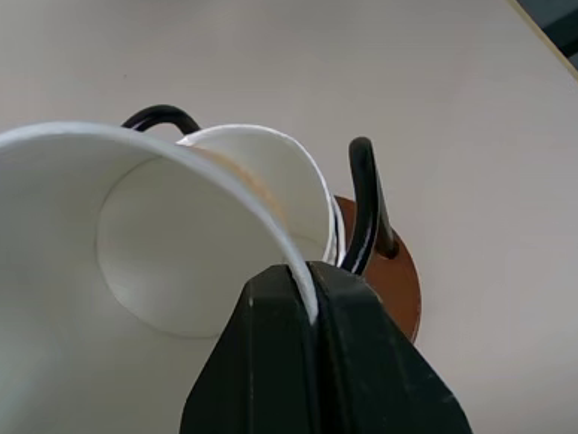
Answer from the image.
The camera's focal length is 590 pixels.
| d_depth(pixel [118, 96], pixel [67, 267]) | 200 mm. |
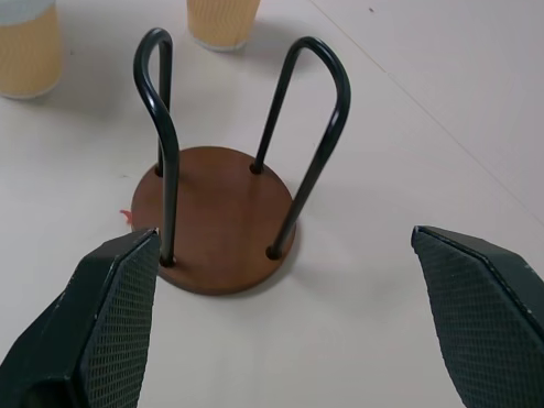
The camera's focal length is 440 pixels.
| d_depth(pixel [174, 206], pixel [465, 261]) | 114 mm. |
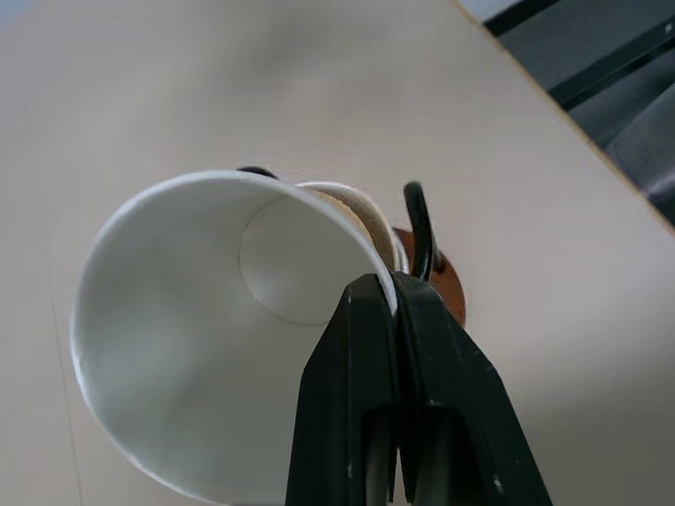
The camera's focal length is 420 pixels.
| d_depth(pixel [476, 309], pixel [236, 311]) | 93 mm. |
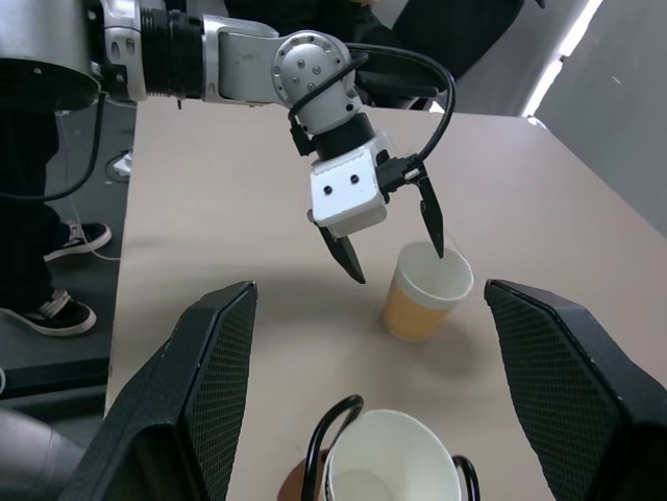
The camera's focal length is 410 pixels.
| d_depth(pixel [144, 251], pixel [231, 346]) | 345 mm. |
